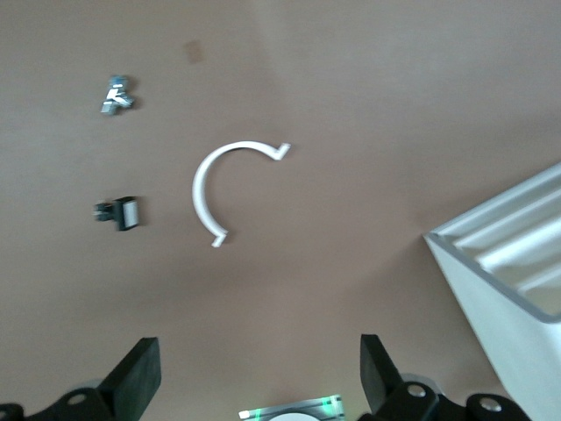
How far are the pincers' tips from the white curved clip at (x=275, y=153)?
About 384mm
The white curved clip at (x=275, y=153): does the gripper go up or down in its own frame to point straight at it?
Up
